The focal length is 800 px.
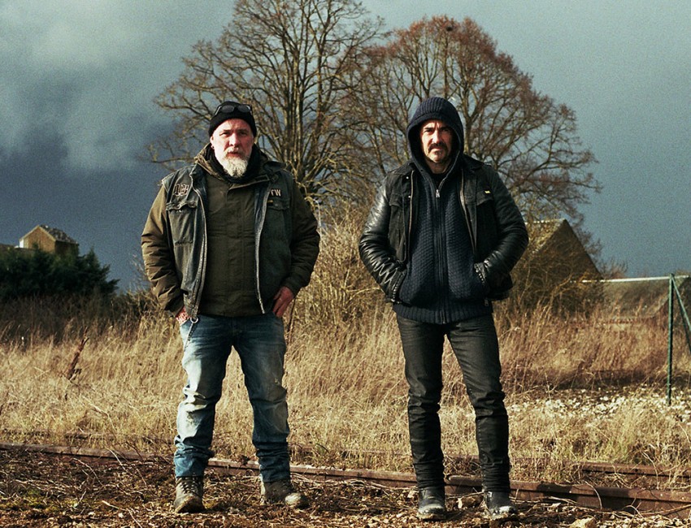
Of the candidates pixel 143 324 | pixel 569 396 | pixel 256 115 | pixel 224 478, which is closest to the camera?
pixel 224 478

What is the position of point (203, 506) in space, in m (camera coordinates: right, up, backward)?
(-0.83, -1.42, -4.66)

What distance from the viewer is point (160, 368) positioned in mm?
10523

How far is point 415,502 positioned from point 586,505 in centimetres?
104

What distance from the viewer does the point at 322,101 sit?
77.6ft

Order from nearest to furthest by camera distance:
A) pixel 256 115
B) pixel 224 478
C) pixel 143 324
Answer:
pixel 224 478
pixel 143 324
pixel 256 115

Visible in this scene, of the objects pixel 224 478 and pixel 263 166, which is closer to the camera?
pixel 263 166

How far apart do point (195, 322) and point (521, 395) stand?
5426 mm

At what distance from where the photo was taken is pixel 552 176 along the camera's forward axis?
2578cm

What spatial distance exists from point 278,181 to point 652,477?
3291 millimetres

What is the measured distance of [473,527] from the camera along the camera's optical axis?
13.9 feet

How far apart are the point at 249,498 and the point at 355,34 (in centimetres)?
2052

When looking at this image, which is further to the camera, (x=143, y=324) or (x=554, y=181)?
(x=554, y=181)

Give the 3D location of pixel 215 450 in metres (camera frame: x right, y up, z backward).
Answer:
(-1.06, -1.52, -6.49)

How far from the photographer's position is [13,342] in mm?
16828

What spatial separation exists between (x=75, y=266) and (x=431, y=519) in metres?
21.6

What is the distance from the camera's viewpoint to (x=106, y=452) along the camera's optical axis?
6301 millimetres

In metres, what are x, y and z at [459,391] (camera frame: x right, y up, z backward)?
(1.36, -1.52, -9.48)

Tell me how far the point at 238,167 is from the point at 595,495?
2956 millimetres

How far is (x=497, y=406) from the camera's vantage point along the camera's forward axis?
4309mm

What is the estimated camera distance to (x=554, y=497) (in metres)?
4.94

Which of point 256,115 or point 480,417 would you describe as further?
point 256,115

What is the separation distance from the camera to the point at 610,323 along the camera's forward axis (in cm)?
1563
